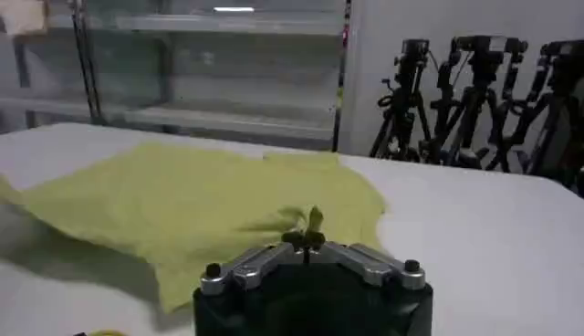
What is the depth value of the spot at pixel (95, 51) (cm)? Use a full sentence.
Relative to the camera, the spot at pixel (95, 51) sits at a depth of 114 cm.
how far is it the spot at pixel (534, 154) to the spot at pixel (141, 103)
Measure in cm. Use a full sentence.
Going straight from the spot at pixel (534, 154) to the spot at pixel (141, 103) covers 163 cm.
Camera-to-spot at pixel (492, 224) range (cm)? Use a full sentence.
The distance from the camera to the spot at pixel (492, 224) comes out to 42 cm.
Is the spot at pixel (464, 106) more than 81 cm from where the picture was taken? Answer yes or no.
Yes
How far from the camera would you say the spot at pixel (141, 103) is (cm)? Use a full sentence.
The z-distance from the camera to the spot at pixel (141, 103) is 142 cm.
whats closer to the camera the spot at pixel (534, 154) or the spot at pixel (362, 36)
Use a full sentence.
Between the spot at pixel (362, 36) and the spot at pixel (534, 154), the nearer to the camera turns out to be the spot at pixel (534, 154).
